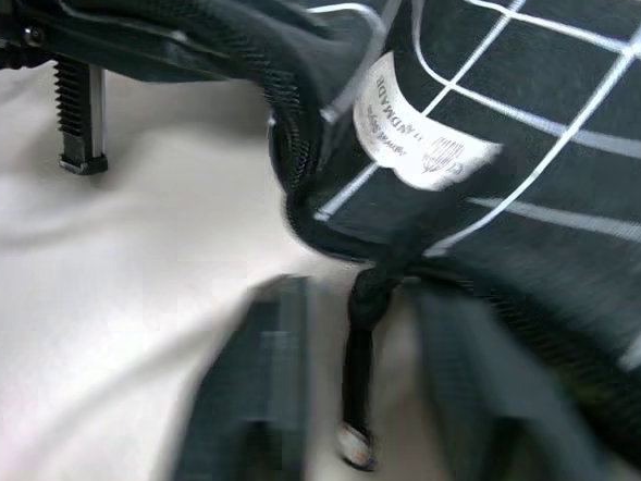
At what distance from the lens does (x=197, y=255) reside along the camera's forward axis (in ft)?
0.424

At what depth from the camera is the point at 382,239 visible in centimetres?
9.5

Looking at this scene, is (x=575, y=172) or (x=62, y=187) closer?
(x=575, y=172)

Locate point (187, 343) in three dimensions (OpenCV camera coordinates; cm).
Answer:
(-3.6, 2.8, 11.6)

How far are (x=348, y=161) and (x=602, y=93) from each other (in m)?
0.067

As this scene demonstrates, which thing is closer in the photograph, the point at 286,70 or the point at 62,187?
the point at 286,70

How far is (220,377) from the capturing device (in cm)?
6.4

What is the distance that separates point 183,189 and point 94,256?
3.5 cm

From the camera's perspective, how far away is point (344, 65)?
3.98 inches

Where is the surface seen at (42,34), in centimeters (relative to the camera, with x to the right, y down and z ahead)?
(-7.2, -5.4, 10.9)

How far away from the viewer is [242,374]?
0.207ft

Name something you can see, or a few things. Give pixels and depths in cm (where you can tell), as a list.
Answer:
- small white label (410, 125): 11.0 cm
- black zipper pull cord (357, 365)

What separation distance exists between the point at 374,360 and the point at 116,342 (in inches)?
2.93

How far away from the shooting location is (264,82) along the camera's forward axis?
8.8 cm

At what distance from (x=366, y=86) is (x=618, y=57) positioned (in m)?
0.066

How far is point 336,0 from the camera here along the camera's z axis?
11.0 centimetres

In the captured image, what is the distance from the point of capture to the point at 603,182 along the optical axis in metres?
0.097

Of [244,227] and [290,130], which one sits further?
[244,227]
